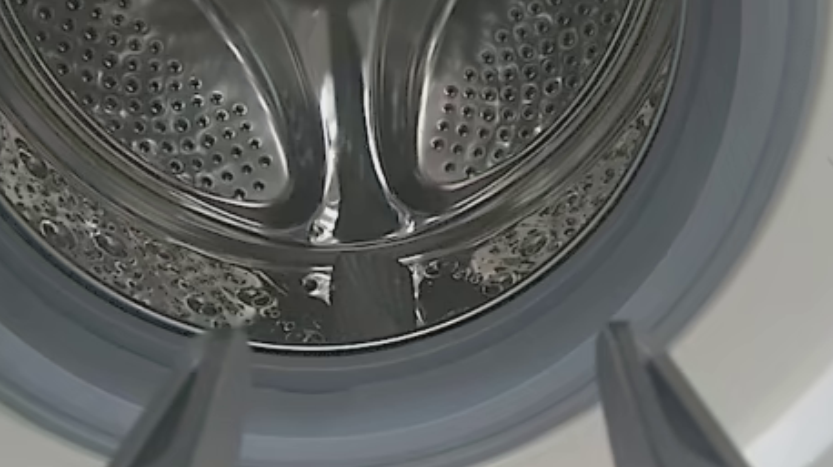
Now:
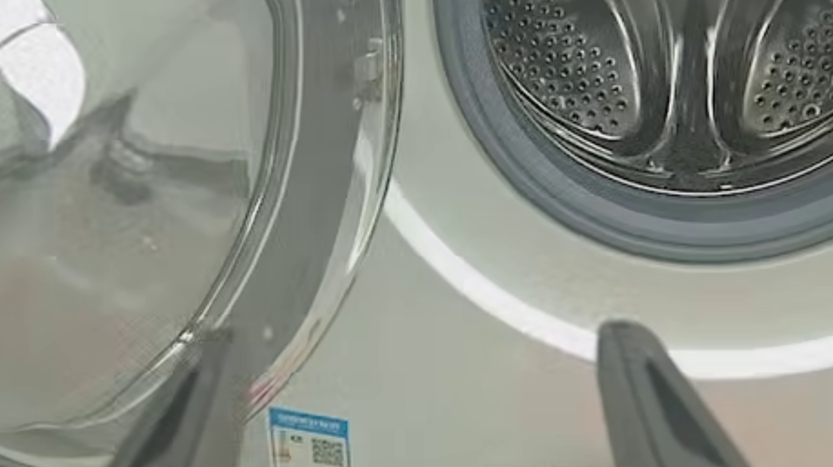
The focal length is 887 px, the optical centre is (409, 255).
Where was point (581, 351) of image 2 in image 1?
out of view
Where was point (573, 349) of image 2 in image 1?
out of view
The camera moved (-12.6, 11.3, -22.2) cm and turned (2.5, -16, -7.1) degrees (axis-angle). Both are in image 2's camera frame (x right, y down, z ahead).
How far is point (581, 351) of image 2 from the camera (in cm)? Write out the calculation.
Match in image 1: out of view, so can't triangulate
Estimated depth ≈ 61.6 cm
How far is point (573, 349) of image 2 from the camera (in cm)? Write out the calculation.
Match in image 1: out of view, so can't triangulate
Estimated depth ≈ 62.7 cm
